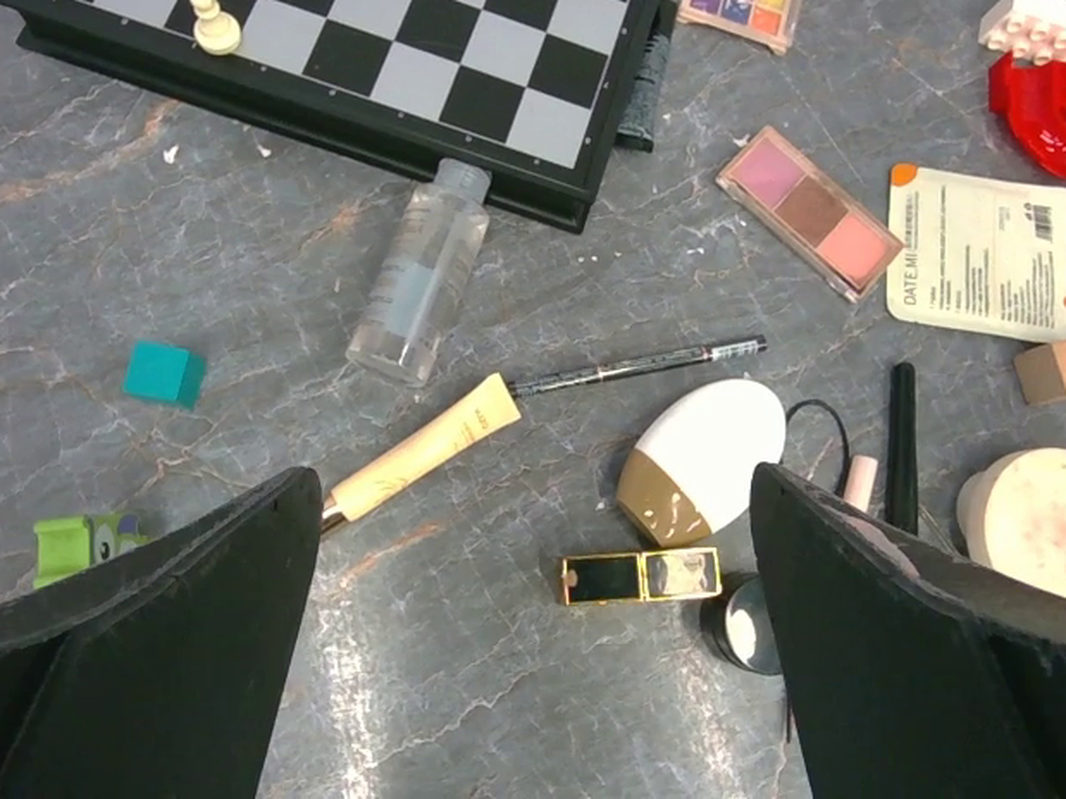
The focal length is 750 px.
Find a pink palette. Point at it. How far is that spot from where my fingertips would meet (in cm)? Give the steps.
Where the fingertips would meet: pixel (532, 481), depth ≈ 14.9 cm
Pink palette: pixel (775, 183), depth ≈ 42.0 cm
Ahead = object depth - fingertip depth = 42.0 - 14.9 = 27.1 cm
Right of the fingertips ≈ 13.4 cm
Down from the fingertips ≈ -13.4 cm
Distance = √(ahead² + right² + down²) = √(27.1² + 13.4² + (-13.4)²) = 33.1 cm
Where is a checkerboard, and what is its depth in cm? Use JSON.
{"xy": [486, 54], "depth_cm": 38.1}
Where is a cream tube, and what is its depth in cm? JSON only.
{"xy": [483, 412], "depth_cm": 36.3}
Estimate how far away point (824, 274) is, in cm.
41.6
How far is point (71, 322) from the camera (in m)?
0.362
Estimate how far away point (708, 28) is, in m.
0.446
